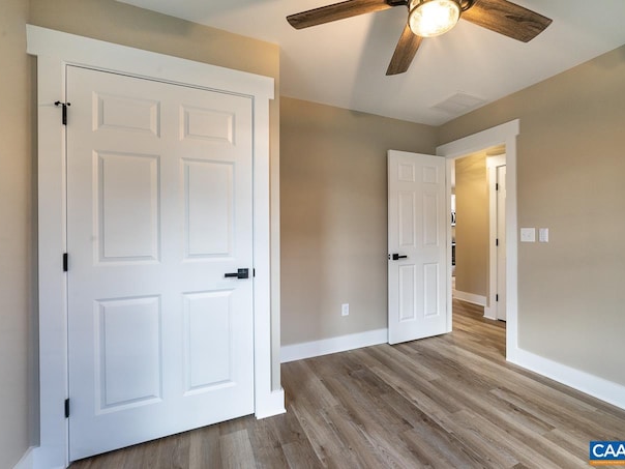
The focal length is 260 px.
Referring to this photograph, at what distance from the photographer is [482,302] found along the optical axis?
4157 millimetres

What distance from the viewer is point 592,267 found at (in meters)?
1.97

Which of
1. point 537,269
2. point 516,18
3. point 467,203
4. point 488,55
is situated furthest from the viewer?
point 467,203

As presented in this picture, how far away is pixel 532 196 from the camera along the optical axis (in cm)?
232

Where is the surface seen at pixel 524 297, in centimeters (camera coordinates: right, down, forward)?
(193, 57, 238)

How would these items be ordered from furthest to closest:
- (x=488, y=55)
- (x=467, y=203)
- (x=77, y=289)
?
1. (x=467, y=203)
2. (x=488, y=55)
3. (x=77, y=289)

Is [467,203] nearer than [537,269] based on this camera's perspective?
No

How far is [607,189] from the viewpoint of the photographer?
189cm

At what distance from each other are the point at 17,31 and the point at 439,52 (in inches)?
95.9

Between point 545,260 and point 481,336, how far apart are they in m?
1.25

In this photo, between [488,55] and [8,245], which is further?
[488,55]

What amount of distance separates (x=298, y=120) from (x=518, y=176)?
6.97 feet

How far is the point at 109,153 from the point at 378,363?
8.50ft

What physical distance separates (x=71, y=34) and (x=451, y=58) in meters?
2.40

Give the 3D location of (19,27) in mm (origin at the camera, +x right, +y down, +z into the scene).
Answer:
(-1399, -987, 1275)

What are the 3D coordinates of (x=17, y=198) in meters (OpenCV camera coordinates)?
(-1.41, -0.17, 1.27)

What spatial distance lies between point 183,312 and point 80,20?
167cm

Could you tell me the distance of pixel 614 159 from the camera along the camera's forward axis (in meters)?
1.87

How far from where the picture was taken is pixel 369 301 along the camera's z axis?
2880 millimetres

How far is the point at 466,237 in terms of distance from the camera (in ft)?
14.3

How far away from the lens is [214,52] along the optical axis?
167cm

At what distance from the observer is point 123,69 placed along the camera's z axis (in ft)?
4.80

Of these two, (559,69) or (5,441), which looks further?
(559,69)
